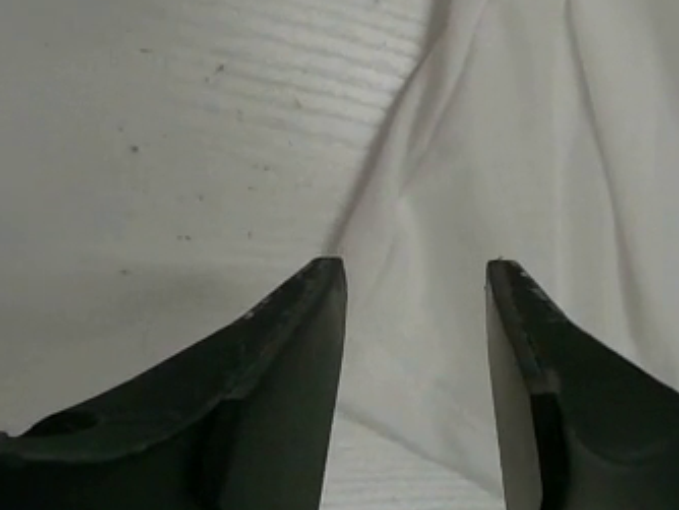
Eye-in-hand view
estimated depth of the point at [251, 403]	89 millimetres.
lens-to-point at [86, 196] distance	195 millimetres.
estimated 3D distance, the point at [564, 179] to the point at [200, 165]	105 millimetres.
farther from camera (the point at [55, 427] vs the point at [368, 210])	The point at [368, 210].
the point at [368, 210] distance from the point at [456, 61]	48 millimetres.
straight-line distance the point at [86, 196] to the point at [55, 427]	123 millimetres.
